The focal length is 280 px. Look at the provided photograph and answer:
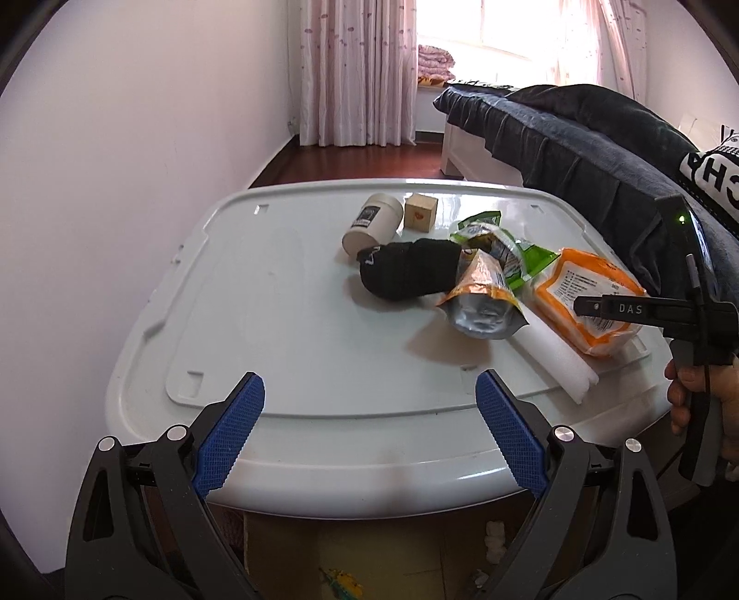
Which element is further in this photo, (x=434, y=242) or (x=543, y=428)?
(x=434, y=242)

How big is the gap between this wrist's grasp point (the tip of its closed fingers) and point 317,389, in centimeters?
8.5

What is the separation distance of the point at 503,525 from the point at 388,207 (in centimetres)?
54.0

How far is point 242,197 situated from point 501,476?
500 mm

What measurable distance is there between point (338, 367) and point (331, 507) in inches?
4.20

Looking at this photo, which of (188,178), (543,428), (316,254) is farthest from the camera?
(188,178)

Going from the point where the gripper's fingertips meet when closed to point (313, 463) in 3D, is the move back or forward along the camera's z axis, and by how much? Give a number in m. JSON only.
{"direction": "forward", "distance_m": 0.029}

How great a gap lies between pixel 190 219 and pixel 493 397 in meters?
0.910

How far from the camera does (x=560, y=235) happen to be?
363 mm

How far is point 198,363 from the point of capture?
0.207 meters

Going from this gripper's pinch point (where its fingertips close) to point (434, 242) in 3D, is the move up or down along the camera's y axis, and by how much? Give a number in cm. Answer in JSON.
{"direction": "up", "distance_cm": 8.5}

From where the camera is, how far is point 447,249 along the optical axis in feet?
0.779

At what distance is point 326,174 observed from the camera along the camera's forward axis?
1444 millimetres

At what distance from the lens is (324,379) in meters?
0.205

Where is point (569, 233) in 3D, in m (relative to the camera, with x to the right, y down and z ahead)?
(0.319, -0.108, 0.371)

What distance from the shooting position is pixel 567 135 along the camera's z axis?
0.422 m

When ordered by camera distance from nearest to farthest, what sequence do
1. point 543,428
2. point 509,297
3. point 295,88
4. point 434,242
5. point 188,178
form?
point 543,428 → point 509,297 → point 434,242 → point 188,178 → point 295,88

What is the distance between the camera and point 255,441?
0.549 feet

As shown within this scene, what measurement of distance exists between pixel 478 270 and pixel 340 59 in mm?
1890

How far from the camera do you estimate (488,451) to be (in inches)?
6.30

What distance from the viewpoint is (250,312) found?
0.252 meters

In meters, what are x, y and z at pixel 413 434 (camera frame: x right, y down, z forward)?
(0.028, 0.091, 0.176)

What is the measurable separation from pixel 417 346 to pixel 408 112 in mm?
1966

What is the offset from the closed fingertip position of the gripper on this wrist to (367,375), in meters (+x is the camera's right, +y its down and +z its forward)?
(-0.003, 0.022, 0.078)

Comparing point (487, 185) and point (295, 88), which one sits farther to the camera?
point (295, 88)

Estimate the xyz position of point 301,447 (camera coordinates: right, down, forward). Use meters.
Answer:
(-0.047, 0.098, 0.168)

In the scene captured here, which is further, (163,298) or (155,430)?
(163,298)
